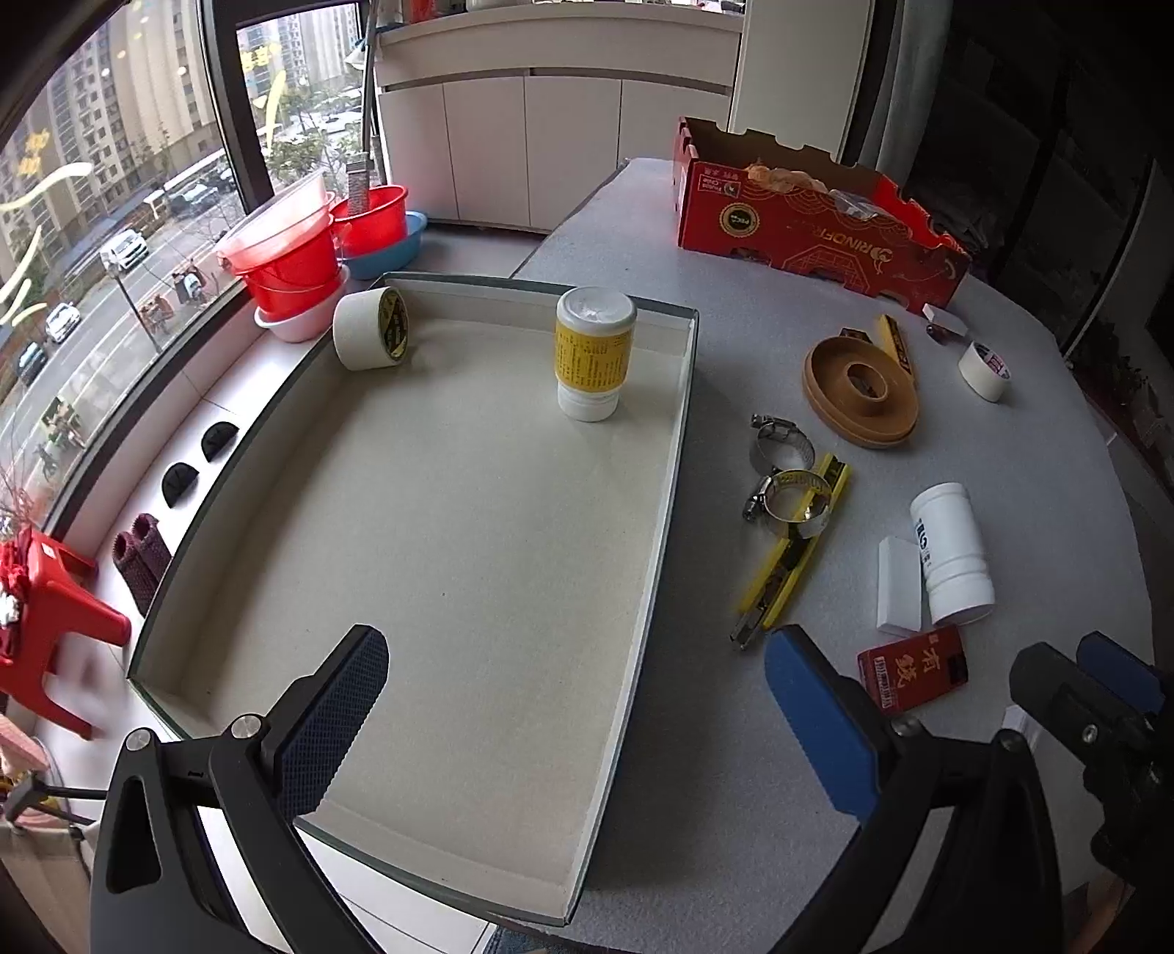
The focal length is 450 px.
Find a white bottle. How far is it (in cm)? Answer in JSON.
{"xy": [593, 332], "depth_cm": 17.6}
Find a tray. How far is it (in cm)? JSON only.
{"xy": [430, 501], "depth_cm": 20.2}
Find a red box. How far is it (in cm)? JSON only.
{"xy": [907, 263], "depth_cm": 28.8}
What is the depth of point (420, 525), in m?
0.196
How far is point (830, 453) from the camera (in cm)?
23.0
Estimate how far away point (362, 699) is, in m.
0.088
